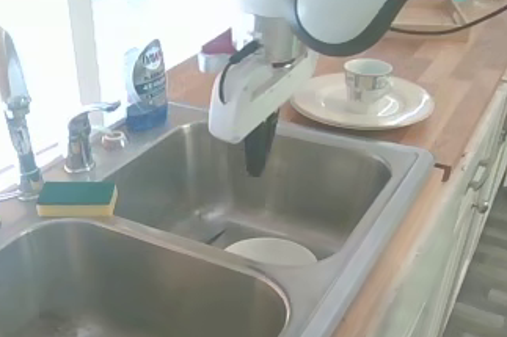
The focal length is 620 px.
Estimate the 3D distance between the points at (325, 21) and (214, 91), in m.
0.163
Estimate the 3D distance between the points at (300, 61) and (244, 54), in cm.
12.9
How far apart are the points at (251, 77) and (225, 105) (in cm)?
4.0
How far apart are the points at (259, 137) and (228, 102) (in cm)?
11.2
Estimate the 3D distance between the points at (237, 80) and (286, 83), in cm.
11.5
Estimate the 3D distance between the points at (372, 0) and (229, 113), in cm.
19.5
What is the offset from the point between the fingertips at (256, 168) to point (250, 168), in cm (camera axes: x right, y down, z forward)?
-0.9, 0.1, -0.6
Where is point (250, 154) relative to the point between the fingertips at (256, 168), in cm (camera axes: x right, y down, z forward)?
-1.1, -1.6, -2.5
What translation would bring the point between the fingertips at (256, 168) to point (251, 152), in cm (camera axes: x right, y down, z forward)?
-0.9, -1.7, -2.9
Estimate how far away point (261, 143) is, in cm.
75.7
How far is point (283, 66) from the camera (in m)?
0.683
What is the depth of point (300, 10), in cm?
52.9
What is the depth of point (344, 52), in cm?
54.7
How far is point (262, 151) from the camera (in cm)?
77.1
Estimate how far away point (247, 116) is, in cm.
67.6
